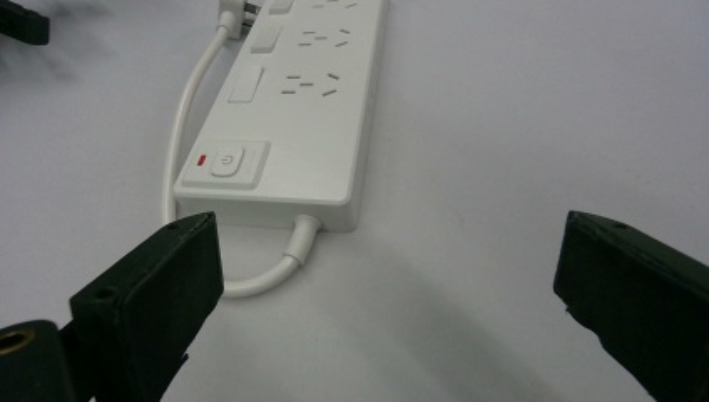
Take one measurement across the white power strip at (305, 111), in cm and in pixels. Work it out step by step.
True span: about 8.7 cm
Opposite edges: (216, 100), (369, 120)
Apparent span = sqrt((369 - 216)^2 + (120 - 100)^2) = 154 px
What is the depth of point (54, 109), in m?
0.255
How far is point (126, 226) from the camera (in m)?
0.191
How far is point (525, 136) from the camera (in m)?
0.197
